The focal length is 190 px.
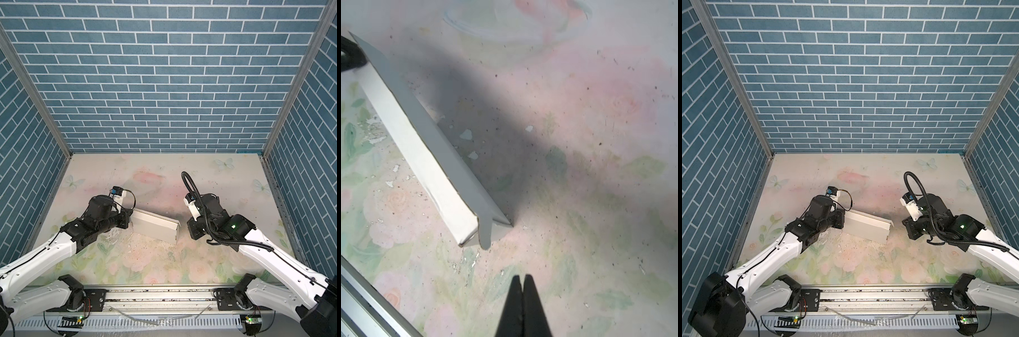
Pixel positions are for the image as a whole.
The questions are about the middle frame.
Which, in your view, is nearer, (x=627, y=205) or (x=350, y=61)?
(x=350, y=61)

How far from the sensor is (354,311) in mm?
277

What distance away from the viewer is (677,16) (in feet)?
0.966

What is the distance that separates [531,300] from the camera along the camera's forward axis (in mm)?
73

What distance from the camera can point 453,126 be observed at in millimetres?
321

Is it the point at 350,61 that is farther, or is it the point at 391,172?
the point at 391,172

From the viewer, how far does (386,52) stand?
391mm

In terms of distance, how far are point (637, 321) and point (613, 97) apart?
277 millimetres

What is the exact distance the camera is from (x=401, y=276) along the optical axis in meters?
0.276

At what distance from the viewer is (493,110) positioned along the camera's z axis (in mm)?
314

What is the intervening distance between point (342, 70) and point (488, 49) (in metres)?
0.225

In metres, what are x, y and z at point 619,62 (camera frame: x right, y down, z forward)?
(0.173, -0.154, 0.293)

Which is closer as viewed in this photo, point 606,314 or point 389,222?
point 606,314

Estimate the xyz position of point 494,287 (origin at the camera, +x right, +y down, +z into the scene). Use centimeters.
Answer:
(-2.0, 14.8, 24.7)

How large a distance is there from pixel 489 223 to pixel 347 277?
0.975 ft

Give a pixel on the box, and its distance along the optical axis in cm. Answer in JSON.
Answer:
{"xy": [426, 157], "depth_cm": 15.6}

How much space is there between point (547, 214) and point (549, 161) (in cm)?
7.2

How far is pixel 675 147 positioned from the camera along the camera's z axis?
0.247 m
